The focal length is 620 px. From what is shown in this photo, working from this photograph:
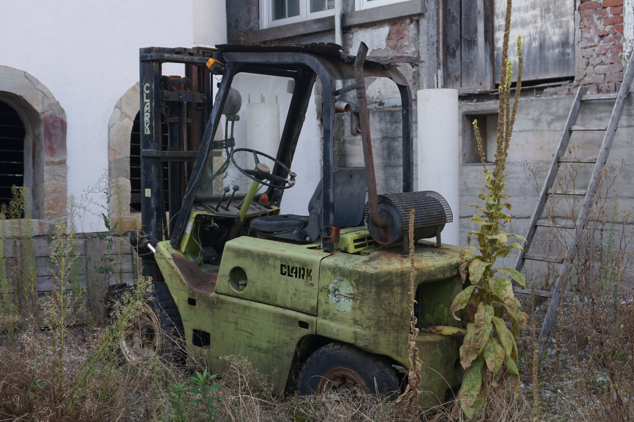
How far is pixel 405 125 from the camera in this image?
13.9 ft

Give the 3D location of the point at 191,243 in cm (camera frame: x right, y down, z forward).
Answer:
(-91, 23, 446)

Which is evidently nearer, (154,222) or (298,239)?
(298,239)

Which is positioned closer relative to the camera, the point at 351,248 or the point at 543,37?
the point at 351,248

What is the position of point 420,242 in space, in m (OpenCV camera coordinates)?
(0.68, 0.21, 4.06)

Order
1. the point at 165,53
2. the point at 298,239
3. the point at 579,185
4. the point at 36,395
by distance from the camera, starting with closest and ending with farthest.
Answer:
the point at 36,395
the point at 298,239
the point at 165,53
the point at 579,185

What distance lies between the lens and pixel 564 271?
5.03 m

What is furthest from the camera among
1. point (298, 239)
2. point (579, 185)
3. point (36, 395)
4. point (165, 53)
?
point (579, 185)

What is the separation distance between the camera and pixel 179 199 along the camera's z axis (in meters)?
4.98

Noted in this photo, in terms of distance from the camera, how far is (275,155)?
15.3 feet

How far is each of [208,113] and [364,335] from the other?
2373mm

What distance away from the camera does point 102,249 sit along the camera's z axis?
616 centimetres

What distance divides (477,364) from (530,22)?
4.90 m

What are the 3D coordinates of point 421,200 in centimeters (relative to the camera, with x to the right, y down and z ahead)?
(64, -6, 375)

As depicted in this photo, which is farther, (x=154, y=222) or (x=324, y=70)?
(x=154, y=222)

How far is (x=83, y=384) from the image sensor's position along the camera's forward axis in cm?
328

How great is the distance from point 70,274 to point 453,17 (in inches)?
203

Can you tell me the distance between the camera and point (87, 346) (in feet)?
16.8

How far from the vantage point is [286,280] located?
12.1 feet

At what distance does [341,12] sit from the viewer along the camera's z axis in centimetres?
808

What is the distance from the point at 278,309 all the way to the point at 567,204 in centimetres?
393

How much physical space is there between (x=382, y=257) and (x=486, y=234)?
585 mm

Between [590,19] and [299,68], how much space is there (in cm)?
362
